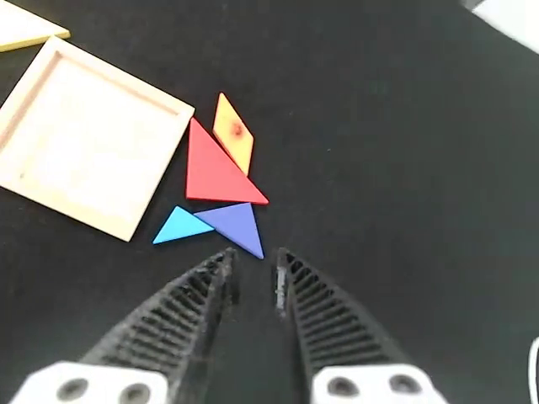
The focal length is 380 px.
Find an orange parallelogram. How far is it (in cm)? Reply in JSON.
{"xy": [233, 131], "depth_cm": 32.0}
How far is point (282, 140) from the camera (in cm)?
33.5
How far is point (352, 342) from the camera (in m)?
0.087
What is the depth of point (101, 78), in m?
0.296
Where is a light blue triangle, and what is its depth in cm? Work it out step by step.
Location: (181, 225)
Edge pixels: (176, 206), (183, 237)
Span in pixels = sqrt((183 - 176)^2 + (237 - 206)^2) = 32 px
Actual span: about 2.5 cm
Depth = focal length * actual span / span in pixels = 380 * 2.5 / 32 = 29.7 cm
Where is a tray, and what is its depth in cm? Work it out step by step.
Location: (88, 143)
Edge pixels: (49, 206), (117, 69)
Span in pixels = sqrt((117 - 49)^2 + (206 - 69)^2) = 153 px
Actual span: about 11.6 cm
Depth = focal length * actual span / span in pixels = 380 * 11.6 / 153 = 28.8 cm
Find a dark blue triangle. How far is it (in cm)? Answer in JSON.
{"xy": [234, 224], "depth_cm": 30.9}
